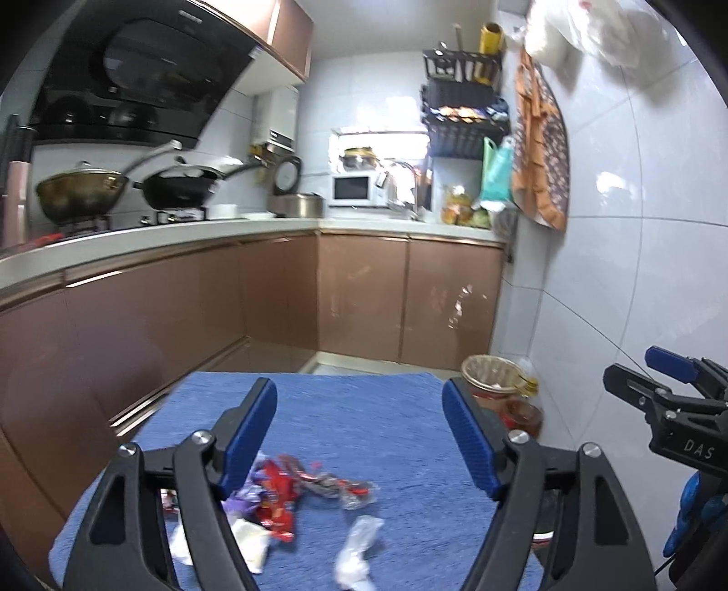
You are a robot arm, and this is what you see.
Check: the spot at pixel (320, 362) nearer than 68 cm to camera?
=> no
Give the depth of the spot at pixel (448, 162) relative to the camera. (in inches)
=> The depth is 61.8 in.
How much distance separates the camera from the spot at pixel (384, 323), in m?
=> Looks like 1.401 m.
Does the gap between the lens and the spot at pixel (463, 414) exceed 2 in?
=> yes
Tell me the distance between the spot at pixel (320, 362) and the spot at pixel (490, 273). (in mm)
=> About 1024 mm.
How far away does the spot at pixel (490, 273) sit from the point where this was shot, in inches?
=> Close to 46.9 in.
